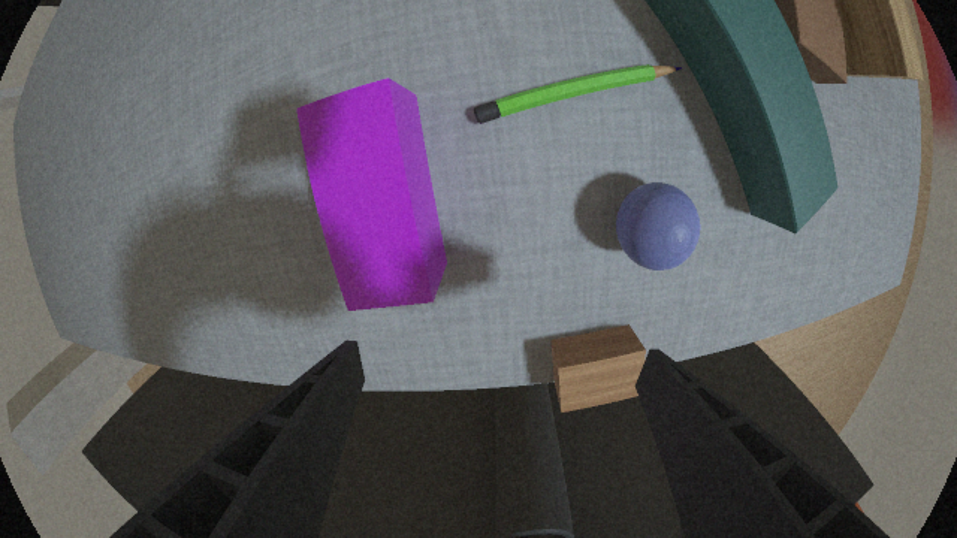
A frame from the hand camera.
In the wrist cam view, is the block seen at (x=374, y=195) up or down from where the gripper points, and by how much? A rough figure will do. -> 44 mm up
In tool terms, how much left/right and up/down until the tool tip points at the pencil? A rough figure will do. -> 30 mm right / 86 mm up
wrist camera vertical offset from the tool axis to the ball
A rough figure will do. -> 33 mm up
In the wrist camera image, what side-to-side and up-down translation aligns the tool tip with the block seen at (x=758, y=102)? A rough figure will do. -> 109 mm right / 93 mm up
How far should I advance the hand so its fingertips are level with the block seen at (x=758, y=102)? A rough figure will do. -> 37 mm
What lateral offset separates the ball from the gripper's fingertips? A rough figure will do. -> 62 mm right
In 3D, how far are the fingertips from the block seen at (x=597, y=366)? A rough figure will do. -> 84 mm
